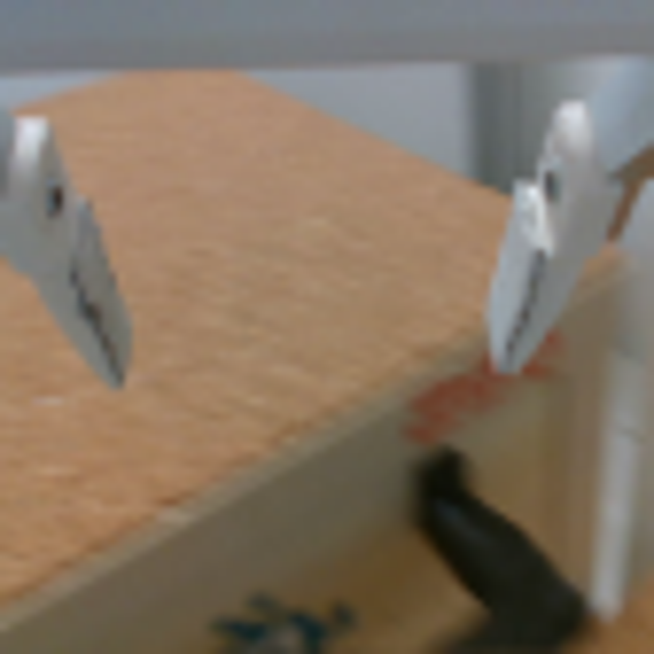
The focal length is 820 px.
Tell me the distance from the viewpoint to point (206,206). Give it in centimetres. 40.7 centimetres.
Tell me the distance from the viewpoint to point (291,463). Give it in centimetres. 27.6 centimetres.
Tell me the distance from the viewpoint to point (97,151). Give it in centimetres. 46.7 centimetres.
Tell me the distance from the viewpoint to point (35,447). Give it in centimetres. 28.5 centimetres.
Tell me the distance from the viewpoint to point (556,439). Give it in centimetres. 34.2 centimetres.
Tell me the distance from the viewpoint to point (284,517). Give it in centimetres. 28.0 centimetres.
